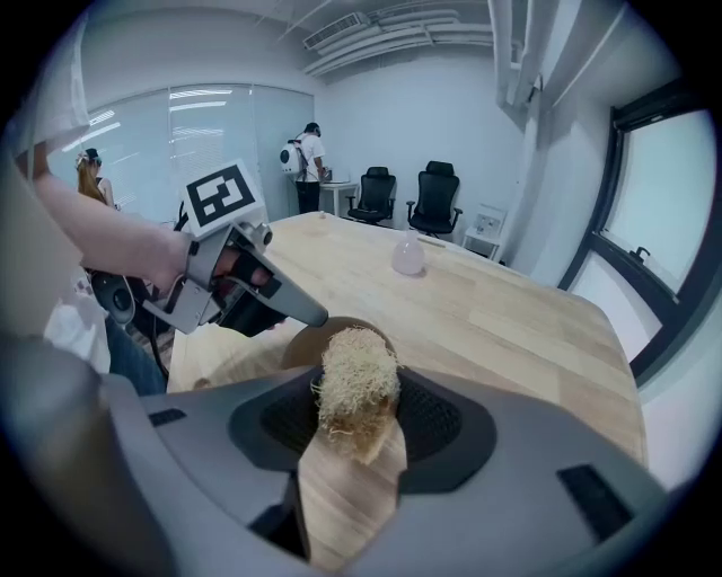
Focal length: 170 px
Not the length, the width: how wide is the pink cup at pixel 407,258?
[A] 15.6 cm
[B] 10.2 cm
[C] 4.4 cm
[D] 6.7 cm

[D] 6.7 cm

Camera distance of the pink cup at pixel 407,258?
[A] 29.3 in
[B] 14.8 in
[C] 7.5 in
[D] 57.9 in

[B] 14.8 in

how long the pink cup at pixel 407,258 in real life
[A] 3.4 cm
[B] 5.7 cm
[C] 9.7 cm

[C] 9.7 cm

